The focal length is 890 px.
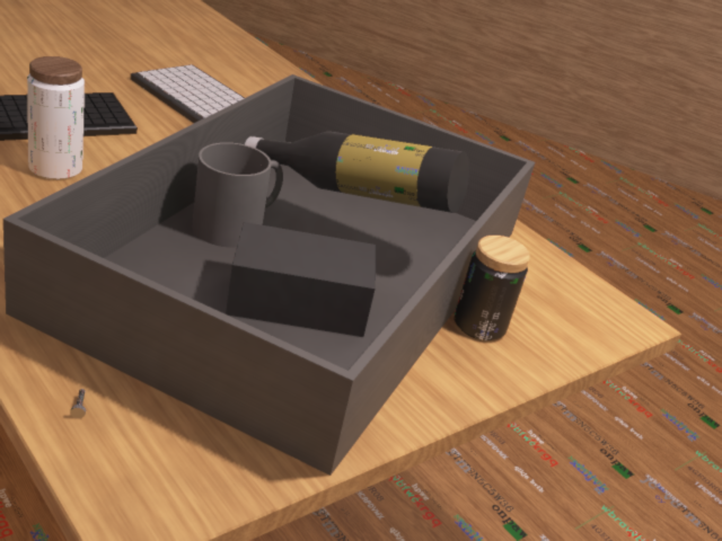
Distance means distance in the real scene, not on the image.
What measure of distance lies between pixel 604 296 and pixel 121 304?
67.1cm

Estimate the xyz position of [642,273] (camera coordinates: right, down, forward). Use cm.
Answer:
(88.2, 0.9, 279.5)

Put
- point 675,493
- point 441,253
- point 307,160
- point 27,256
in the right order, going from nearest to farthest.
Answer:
point 27,256, point 307,160, point 441,253, point 675,493

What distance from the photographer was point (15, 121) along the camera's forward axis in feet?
4.269

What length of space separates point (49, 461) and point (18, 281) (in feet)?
0.717

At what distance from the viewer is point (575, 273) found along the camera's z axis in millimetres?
1270

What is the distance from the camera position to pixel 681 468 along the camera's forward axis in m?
2.050

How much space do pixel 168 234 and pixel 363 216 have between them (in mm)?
288

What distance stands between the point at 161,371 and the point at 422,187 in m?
0.385

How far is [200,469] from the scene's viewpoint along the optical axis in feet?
2.721

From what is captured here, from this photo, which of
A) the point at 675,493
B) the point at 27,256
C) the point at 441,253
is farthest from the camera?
the point at 675,493

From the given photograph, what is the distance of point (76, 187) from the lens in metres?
0.976

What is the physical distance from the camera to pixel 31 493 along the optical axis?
1.647 m

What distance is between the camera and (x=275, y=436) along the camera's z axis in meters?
0.863

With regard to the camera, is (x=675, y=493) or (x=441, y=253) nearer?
(x=441, y=253)

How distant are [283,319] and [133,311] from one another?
0.206 metres

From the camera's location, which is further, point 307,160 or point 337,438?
point 307,160

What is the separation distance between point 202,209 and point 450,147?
38.9cm

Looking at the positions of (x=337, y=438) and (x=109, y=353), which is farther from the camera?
(x=109, y=353)

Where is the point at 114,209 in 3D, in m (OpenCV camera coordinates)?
(-0.293, -0.073, 1.058)

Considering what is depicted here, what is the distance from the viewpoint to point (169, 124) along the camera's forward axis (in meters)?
1.427

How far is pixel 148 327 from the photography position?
0.875 metres

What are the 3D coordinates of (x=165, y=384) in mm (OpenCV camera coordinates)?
(-198, 116, 900)
